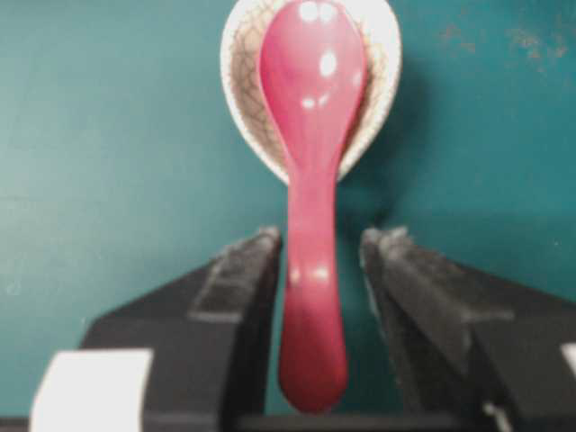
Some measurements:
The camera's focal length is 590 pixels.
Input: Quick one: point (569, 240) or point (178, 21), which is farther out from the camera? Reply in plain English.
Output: Point (178, 21) is further away.
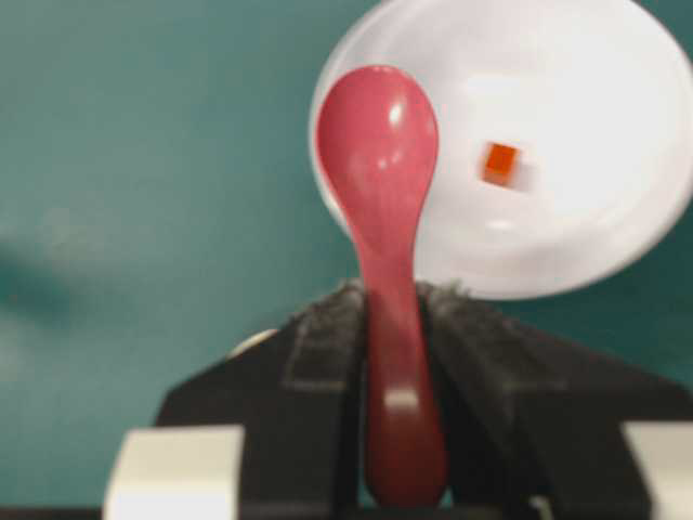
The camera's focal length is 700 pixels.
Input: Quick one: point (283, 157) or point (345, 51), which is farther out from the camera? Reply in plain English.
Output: Point (283, 157) is further away.
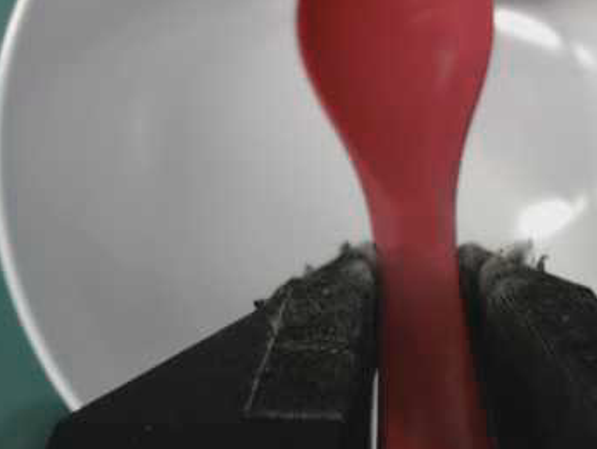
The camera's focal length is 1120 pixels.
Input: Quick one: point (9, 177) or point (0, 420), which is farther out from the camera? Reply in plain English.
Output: Point (0, 420) is further away.
